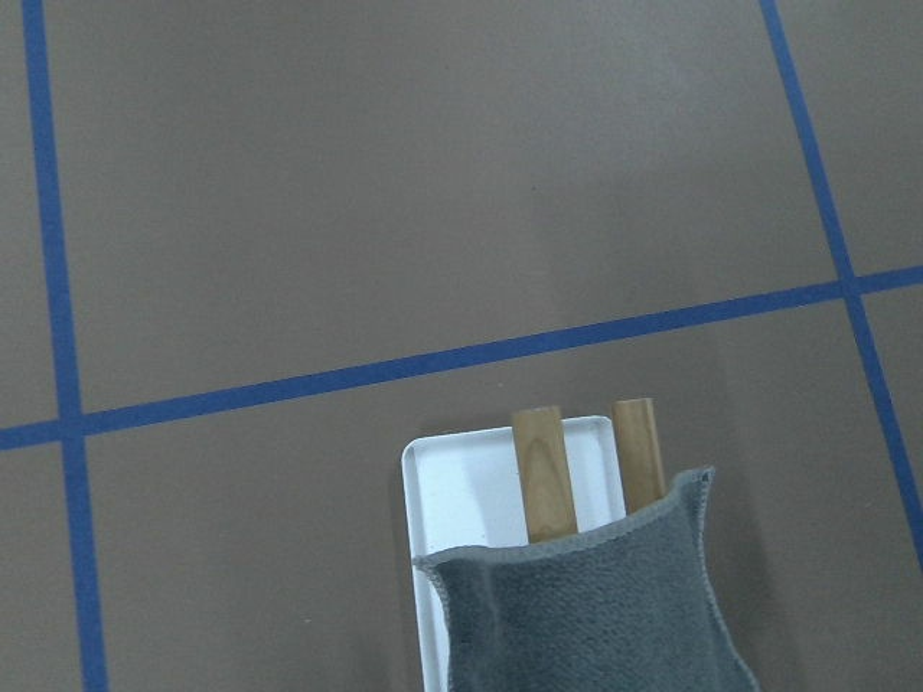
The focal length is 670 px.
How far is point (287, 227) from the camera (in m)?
0.330
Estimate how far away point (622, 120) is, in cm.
36.2
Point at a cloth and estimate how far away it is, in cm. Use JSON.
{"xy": [607, 609], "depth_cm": 17.9}
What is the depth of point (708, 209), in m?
0.360
